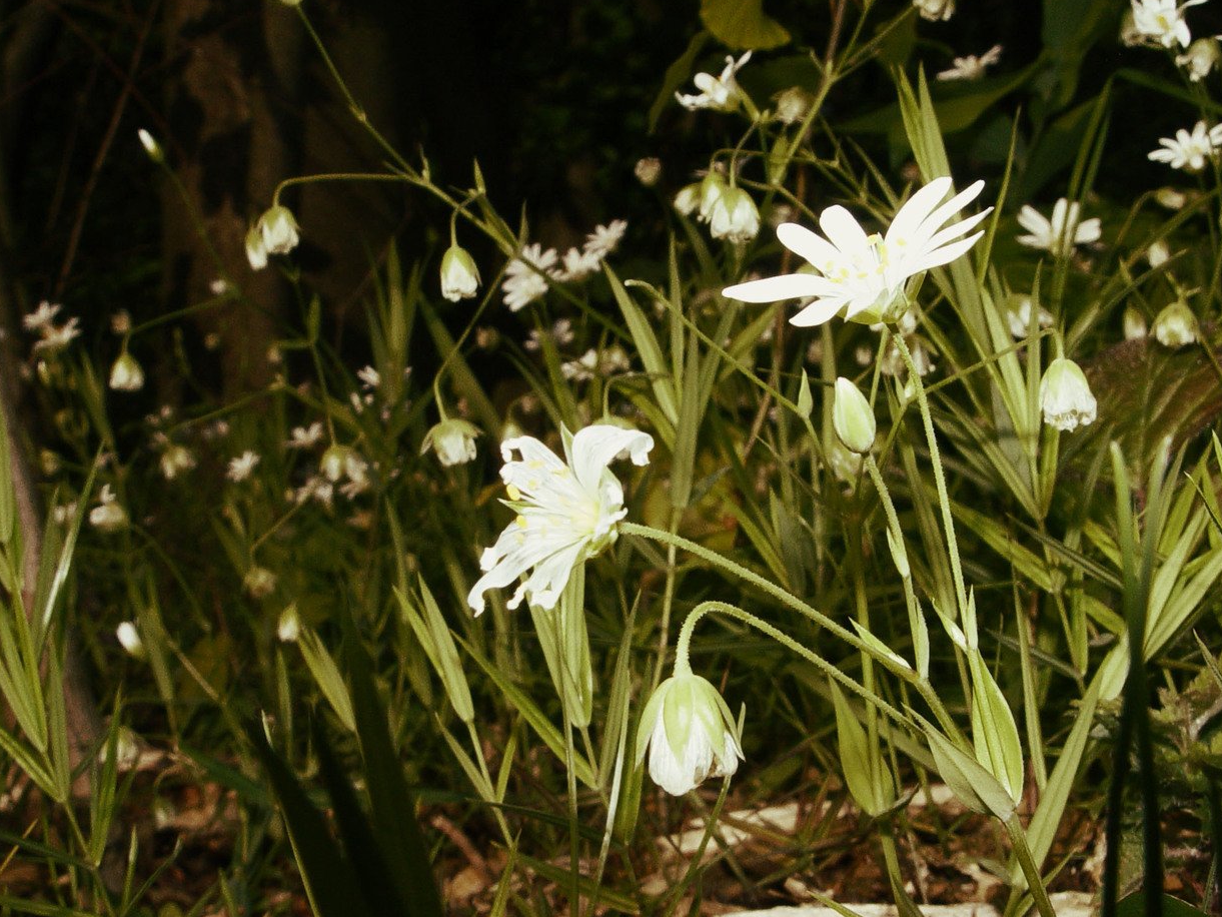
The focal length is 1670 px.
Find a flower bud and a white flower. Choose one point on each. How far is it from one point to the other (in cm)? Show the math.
Flower bud: at (688, 733), depth ≈ 17.1 cm
White flower: at (867, 257), depth ≈ 18.3 cm
Offset in the image plane ≈ 5.4 cm
Depth offset = 18.3 - 17.1 = 1.2 cm
Straight-line distance = √(offset in the image plane² + depth offset²) = √(5.4² + 1.2²) = 5.5 cm
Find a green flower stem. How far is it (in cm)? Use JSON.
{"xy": [941, 486], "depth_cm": 16.9}
